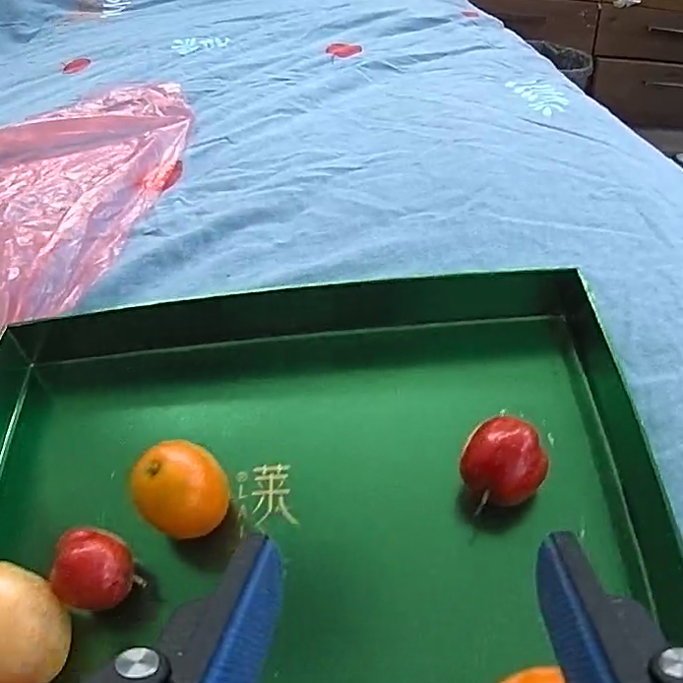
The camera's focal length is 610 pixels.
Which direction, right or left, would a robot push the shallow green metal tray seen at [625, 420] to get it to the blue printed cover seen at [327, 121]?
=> Left
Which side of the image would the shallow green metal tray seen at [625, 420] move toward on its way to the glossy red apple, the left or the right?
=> Left
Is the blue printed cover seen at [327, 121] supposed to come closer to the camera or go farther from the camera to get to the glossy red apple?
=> Closer
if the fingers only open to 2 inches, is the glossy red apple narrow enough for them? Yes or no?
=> Yes
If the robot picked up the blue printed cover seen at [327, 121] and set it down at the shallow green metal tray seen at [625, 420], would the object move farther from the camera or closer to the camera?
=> Closer
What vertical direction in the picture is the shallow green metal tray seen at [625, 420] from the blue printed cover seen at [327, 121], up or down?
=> Down
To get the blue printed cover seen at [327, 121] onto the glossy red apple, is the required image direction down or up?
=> Down
